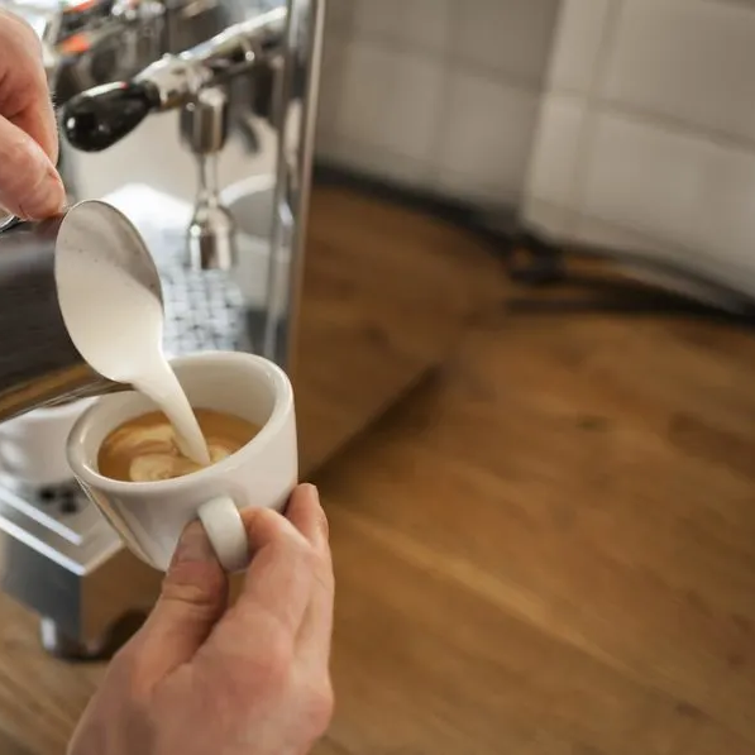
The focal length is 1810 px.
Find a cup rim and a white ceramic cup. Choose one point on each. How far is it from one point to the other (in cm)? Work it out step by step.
Cup rim: pixel (205, 473), depth ≈ 65.5 cm
White ceramic cup: pixel (211, 483), depth ≈ 65.6 cm
Difference in the image plane ≈ 0.5 cm
Depth difference = 65.6 − 65.5 = 0.1 cm
Distance = √(difference in the image plane² + depth difference²) = √(0.5² + 0.1²) = 0.5 cm
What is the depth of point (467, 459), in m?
1.00
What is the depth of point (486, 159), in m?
0.99
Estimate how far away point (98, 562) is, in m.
0.82
